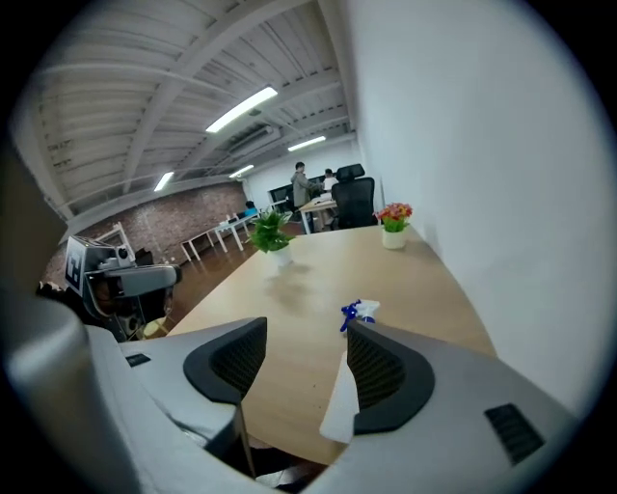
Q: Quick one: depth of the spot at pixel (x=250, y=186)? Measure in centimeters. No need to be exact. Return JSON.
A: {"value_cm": 792}
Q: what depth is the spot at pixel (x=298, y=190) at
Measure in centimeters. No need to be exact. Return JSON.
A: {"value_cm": 381}
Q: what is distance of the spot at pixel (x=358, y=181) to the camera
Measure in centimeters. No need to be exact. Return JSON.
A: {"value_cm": 183}
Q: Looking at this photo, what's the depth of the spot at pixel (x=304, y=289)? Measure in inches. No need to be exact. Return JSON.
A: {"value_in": 24}
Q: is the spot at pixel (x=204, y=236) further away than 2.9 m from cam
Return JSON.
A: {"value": true}
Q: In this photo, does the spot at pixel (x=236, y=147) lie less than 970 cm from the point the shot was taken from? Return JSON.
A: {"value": true}
